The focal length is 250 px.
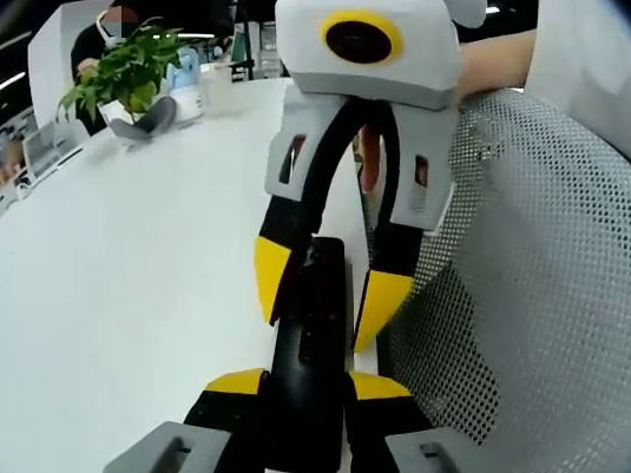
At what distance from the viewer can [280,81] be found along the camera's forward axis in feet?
3.58

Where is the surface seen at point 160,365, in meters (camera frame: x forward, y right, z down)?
(0.119, -0.097, 0.080)

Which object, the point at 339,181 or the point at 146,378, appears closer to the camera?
the point at 146,378

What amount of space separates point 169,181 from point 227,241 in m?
0.17

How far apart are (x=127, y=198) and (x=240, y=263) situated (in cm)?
22.5

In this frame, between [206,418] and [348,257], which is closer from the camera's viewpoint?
[206,418]

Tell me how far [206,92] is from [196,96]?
0.183 ft

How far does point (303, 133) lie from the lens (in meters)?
0.12

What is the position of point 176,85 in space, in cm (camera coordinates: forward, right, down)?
(46.9, -34.3, -38.4)

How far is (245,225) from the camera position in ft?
0.72

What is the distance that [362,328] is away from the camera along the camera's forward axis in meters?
0.12

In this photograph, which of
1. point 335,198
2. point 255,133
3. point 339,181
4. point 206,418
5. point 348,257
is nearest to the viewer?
point 206,418

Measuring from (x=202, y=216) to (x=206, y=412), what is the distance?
0.20 metres

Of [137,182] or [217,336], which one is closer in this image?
[217,336]

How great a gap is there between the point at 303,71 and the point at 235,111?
23.38 inches

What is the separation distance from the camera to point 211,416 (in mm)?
59

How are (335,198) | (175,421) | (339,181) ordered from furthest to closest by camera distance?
(339,181) > (335,198) > (175,421)

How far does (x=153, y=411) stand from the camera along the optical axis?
0.315 ft

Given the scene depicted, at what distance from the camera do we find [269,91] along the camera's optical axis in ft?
2.76

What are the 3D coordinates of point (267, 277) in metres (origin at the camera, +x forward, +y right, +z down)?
(0.127, -0.025, 0.021)

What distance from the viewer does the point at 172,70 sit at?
435mm

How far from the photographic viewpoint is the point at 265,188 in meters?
0.12

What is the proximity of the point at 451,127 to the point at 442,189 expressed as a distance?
1.17 inches
